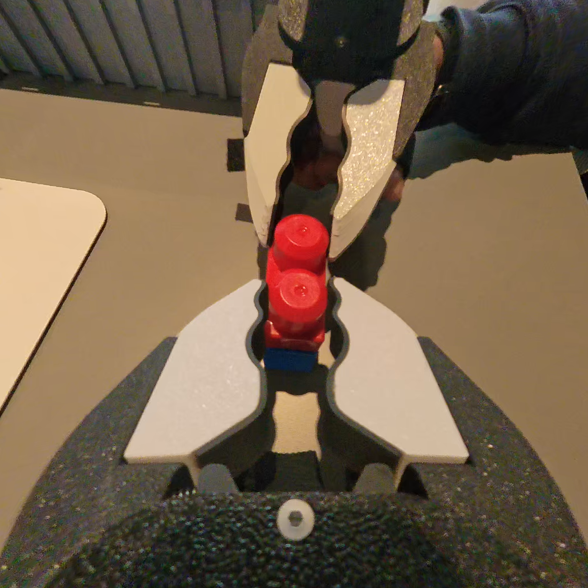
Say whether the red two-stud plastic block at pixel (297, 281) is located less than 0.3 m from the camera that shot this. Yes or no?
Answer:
Yes
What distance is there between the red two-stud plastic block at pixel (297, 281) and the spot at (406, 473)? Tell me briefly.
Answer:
Just about 0.092 m.
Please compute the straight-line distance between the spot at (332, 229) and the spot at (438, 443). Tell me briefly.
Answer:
That's roughly 0.112 m.
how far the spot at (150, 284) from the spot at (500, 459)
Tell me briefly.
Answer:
Estimated: 0.224 m.
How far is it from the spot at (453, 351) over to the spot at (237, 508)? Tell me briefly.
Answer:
Estimated: 0.201 m.
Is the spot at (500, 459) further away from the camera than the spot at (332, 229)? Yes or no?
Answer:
No
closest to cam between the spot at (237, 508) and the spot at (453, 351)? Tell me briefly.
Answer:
The spot at (237, 508) is nearer the lens.
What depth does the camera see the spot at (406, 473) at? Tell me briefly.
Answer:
Depth: 0.057 m.
